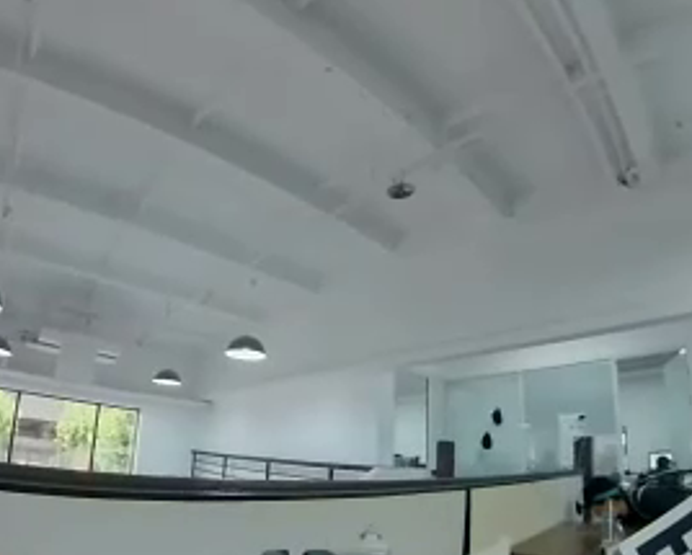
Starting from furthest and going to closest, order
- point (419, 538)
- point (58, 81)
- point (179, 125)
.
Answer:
point (179, 125) > point (58, 81) > point (419, 538)

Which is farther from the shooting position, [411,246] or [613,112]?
[411,246]

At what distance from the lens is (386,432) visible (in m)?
4.348

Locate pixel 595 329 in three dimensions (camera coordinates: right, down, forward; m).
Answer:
(2.244, 0.385, 3.262)

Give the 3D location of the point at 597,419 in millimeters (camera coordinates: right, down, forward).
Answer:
(3181, 1618, 4292)

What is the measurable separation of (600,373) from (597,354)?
0.781 ft

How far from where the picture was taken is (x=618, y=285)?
3252 mm

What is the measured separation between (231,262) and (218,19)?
2.993m

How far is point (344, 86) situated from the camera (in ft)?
9.357

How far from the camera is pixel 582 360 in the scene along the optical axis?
15.330ft

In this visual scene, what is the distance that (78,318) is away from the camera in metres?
5.282

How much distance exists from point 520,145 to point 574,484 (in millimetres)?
2713

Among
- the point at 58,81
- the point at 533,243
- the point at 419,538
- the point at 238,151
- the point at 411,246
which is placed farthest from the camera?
the point at 411,246

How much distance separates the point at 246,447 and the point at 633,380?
5.409m

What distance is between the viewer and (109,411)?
16.311 feet

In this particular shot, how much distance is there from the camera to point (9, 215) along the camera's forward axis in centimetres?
335.4

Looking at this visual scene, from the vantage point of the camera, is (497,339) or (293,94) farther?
(497,339)

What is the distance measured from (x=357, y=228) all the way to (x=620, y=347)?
3.443 metres

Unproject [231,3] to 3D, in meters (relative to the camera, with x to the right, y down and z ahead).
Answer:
(-0.608, -1.629, 2.061)

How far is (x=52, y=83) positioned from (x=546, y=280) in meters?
4.568

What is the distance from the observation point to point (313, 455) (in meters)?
4.865

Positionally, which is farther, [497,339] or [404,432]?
[404,432]

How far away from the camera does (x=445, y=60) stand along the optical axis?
106.16 inches
